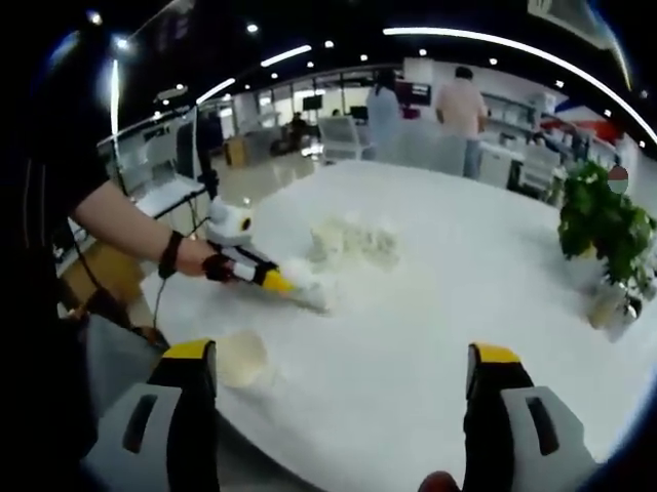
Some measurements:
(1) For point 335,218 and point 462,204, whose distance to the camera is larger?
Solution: point 462,204
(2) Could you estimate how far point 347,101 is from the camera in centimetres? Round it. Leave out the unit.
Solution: 482
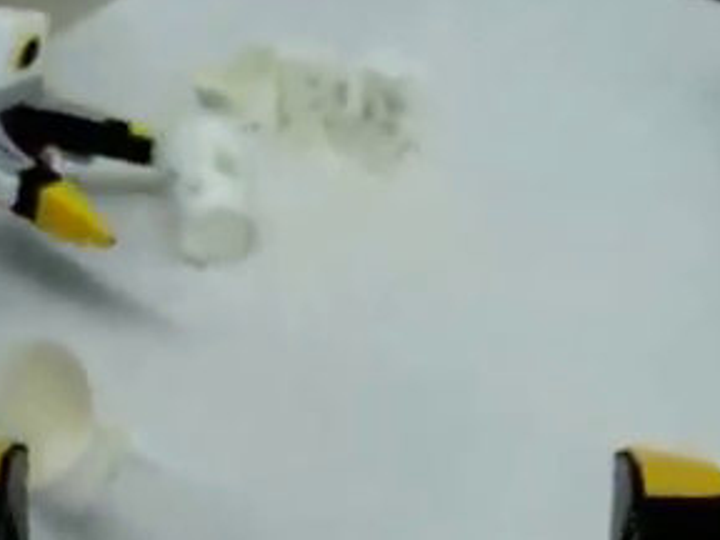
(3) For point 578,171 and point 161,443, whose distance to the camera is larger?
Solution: point 578,171
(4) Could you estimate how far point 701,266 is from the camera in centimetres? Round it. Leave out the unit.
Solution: 36
